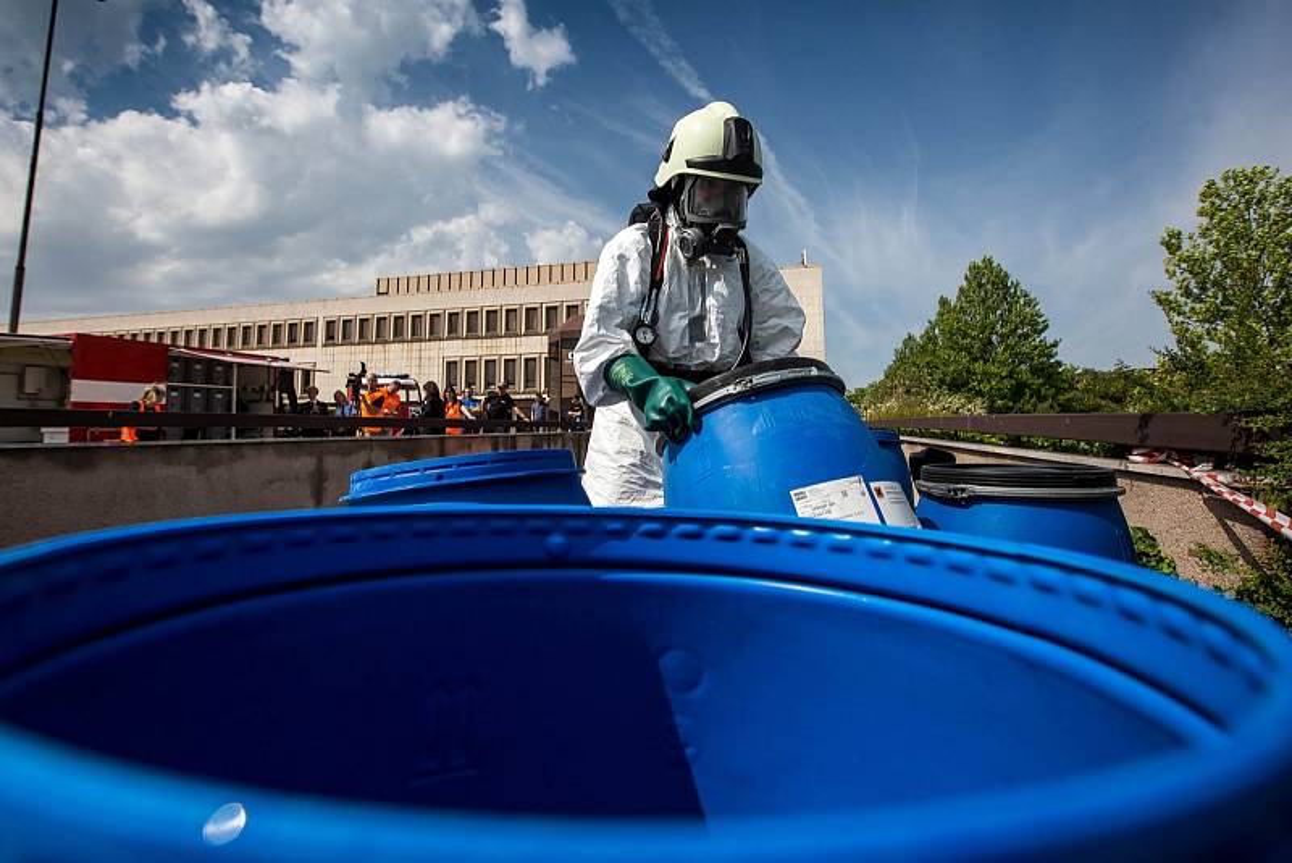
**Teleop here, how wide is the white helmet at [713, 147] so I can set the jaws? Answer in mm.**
239 mm

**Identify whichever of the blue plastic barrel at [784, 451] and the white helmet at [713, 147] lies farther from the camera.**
the white helmet

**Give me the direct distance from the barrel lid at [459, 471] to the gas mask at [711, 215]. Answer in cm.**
91.8 cm

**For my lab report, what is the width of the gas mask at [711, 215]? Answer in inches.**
6.9 in

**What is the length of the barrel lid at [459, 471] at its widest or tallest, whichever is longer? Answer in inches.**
22.1 in

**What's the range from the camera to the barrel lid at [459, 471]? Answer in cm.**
196.4 cm

